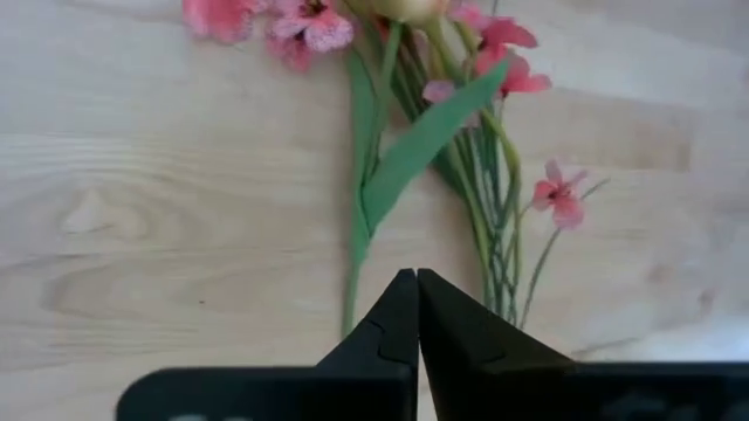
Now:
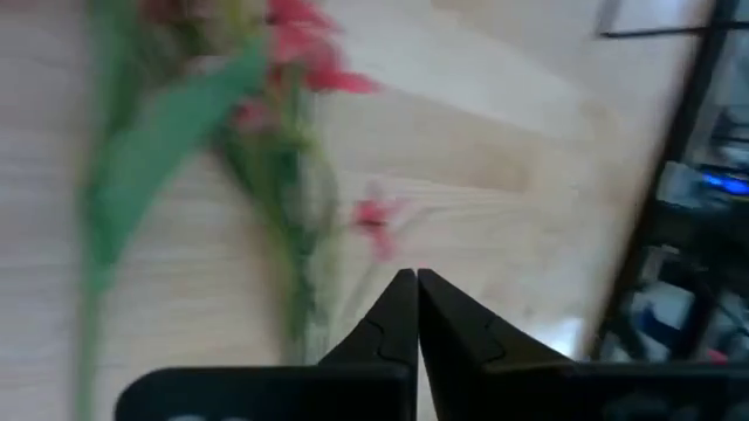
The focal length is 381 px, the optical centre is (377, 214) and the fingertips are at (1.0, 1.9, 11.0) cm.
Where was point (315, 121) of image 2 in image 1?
[503, 120]
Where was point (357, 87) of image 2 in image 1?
[534, 89]
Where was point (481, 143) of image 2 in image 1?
[646, 122]
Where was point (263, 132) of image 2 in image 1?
[465, 133]
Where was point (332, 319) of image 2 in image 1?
[516, 291]
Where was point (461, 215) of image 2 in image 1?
[632, 191]
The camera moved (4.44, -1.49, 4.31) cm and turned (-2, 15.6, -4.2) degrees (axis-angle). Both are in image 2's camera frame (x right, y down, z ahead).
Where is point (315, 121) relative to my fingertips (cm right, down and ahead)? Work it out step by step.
Same point in image 1: (503, 120)
Lens distortion: small
With the camera's turn undone = (503, 120) rotated by (2, -15.6, 4.2) degrees = (402, 116)
Disparity in x = 402 - 315 = 87 px
Pixels from centre = 402 - 377 = 25 px
Depth = (focal length * move right - pixels from centre * move ahead) / disparity = (381 * 4.44 - 25 * 4.31) / 87 = (1691.64 - 107.75) / 87 = 1583.89 / 87 = 18.2 cm
Right of the camera = (x - centre x) * depth / focal length = (315 - 377) * 18.2 / 381 = -3.0 cm
Down from the camera = (y - centre y) * depth / focal length = (121 - 214) * 18.2 / 381 = -4.4 cm
Offset = (right, down, depth) - fingertips = (-3.0, -4.4, 18.2) - (1.0, 1.9, 11.0) = (-4.0, -6.3, 7.2) cm
If I closed now, would that point be between the fingertips? no
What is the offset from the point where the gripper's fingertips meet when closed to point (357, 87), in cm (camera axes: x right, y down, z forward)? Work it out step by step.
Same point in image 1: (534, 89)
Lens distortion: small
With the camera's turn undone = (534, 89) rotated by (2, -15.6, 4.2) degrees = (432, 91)
Disparity in x = 432 - 357 = 75 px
Pixels from centre = 432 - 377 = 55 px
Depth = (focal length * move right - pixels from centre * move ahead) / disparity = (381 * 4.44 - 55 * 4.31) / 75 = (1691.64 - 237.05) / 75 = 1454.59 / 75 = 19.4 cm
Right of the camera = (x - centre x) * depth / focal length = (357 - 377) * 19.4 / 381 = -1.0 cm
Down from the camera = (y - centre y) * depth / focal length = (87 - 214) * 19.4 / 381 = -6.5 cm
Offset = (right, down, depth) - fingertips = (-1.0, -6.5, 19.4) - (1.0, 1.9, 11.0) = (-2.0, -8.4, 8.4) cm
If I closed now, would that point be between the fingertips? no
